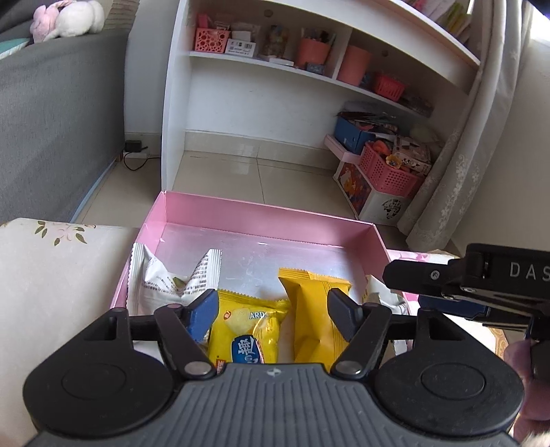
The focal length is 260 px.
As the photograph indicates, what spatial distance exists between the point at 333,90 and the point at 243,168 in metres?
0.508

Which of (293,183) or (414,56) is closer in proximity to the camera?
(414,56)

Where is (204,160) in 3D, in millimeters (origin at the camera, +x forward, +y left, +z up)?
(1007, 284, 300)

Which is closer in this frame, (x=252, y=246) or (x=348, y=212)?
(x=252, y=246)

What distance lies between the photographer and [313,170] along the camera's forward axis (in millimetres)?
1158

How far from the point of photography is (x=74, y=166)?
50.6 centimetres

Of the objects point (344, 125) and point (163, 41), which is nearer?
point (163, 41)

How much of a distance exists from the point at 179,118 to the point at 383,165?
0.695 metres

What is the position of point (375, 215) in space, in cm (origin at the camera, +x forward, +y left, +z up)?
(93.4, -39.9, 6.9)

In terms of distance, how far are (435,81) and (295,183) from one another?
30.48 inches

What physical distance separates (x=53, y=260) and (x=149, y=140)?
0.860 m

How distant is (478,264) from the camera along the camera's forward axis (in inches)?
3.08

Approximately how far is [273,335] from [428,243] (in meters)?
0.779

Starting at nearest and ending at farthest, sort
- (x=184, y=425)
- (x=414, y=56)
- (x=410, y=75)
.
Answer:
(x=184, y=425)
(x=414, y=56)
(x=410, y=75)

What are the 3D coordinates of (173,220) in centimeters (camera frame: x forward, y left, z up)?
(27.6, 11.3, 1.4)

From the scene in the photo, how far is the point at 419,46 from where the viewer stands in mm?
462

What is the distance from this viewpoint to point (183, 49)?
0.507 metres

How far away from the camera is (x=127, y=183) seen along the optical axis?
0.771 m

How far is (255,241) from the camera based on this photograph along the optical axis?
0.952 feet

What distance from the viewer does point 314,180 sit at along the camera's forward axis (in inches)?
43.32

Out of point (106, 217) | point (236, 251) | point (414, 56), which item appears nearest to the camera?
point (236, 251)

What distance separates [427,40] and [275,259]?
70.8cm

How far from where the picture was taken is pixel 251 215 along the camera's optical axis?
0.918 feet
